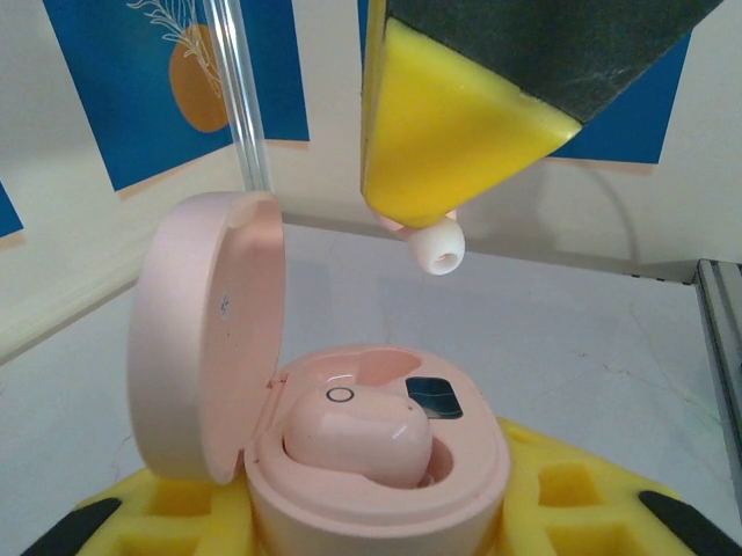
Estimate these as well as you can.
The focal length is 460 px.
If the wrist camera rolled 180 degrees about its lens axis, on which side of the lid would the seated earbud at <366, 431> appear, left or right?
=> left
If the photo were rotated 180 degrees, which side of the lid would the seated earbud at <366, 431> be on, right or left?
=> left
